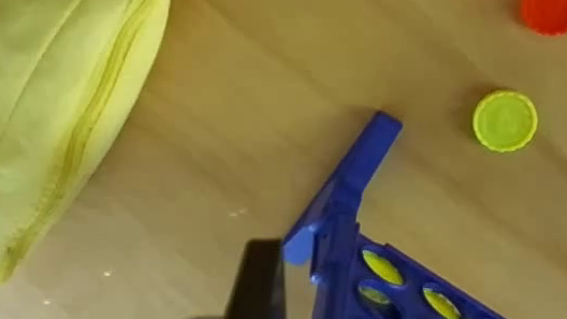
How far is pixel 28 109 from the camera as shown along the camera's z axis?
370 mm

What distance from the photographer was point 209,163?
16.64 inches

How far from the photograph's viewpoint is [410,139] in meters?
0.403

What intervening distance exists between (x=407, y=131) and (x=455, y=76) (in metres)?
0.038

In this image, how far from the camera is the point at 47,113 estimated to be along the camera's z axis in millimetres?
371

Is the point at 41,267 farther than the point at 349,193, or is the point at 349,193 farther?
the point at 41,267

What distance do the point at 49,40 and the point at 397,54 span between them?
0.162 m

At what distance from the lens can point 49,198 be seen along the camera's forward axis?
392 mm

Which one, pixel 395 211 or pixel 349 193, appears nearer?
pixel 349 193

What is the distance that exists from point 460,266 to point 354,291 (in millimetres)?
118

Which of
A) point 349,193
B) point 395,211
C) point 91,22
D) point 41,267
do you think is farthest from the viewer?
point 41,267

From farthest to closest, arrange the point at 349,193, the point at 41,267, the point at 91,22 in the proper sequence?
1. the point at 41,267
2. the point at 349,193
3. the point at 91,22

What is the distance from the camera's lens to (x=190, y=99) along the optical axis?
0.411 metres

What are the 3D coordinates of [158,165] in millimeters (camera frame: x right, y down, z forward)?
(-66, 4, 427)

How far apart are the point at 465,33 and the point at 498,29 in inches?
0.64

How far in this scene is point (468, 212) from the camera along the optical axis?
414 millimetres

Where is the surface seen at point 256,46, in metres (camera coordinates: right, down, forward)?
(-0.013, -0.056, 0.396)

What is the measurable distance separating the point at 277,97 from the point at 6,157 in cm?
13.1

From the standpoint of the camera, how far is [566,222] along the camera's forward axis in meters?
0.409

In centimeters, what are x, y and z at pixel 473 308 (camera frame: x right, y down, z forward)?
(9.1, 7.2, 37.2)

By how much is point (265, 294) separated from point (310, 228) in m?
0.266

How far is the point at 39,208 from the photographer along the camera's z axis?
0.393 m

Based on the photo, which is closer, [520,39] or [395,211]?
[520,39]
